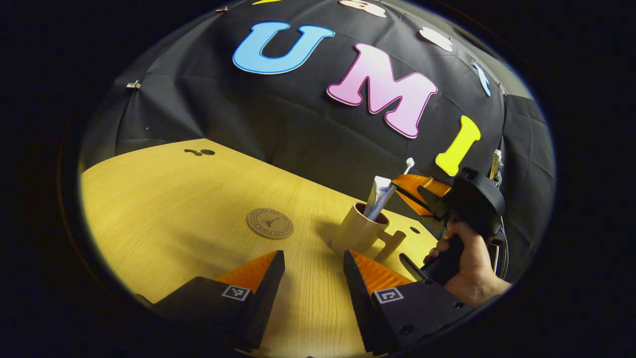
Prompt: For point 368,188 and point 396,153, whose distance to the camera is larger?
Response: Point 368,188.

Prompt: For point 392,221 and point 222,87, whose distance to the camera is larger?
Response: Point 392,221.

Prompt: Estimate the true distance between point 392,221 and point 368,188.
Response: Roughly 18.0 cm.

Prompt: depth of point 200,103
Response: Roughly 41.3 cm.

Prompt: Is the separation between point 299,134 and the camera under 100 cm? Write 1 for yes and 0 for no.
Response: 1

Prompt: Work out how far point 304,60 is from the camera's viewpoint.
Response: Roughly 36.3 cm.

